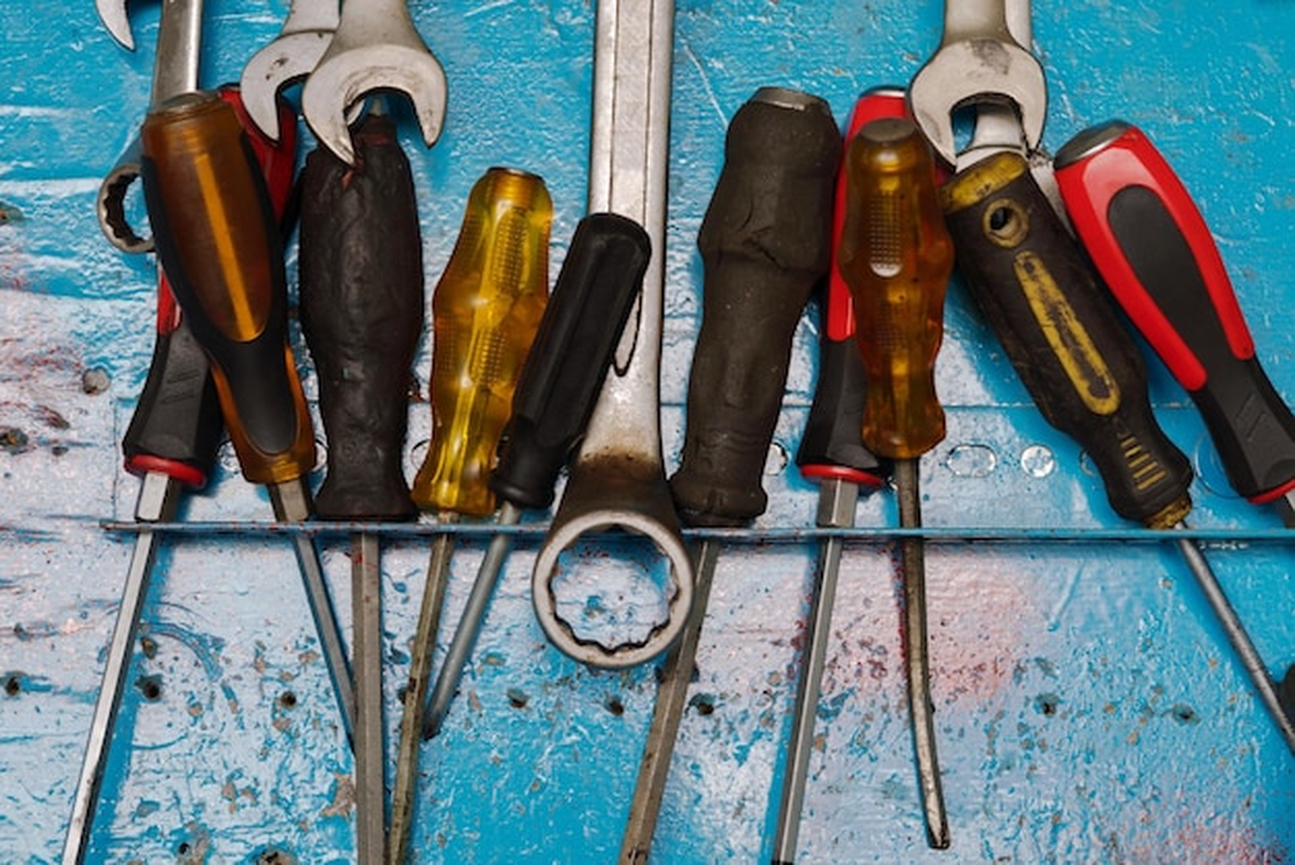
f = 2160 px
Q1. Give the depth of the screwdriver near (902, 367) relative to the camera. (Unit: inches) Round it.
A1. 23

Q2. From this vantage point, how far off is point (588, 741)? (Unit: inches) Round it.
A2. 25

Q3. Determine the distance from the screwdriver metal shaft near (917, 650) to the screwdriver near (902, 367). (Unit: inches) Round it.
A3. 3

Q4. the camera and point (619, 87) more than 45 inches apart?
A4. no

Q5. Please estimate how far point (619, 87) lies from point (454, 685). (Unit: inches) Round it.
A5. 7

Q6. Find the real distance, not the image one, between point (85, 739) and point (588, 741). (Unit: inches) Round it.
A6. 6

Q7. How far is the screwdriver metal shaft near (917, 650) from me, looking through this camera? (Unit: inches) Round it.
A7. 24

Q8. Estimate the camera's range to point (454, 685). (Unit: inches) Round it.
A8. 24

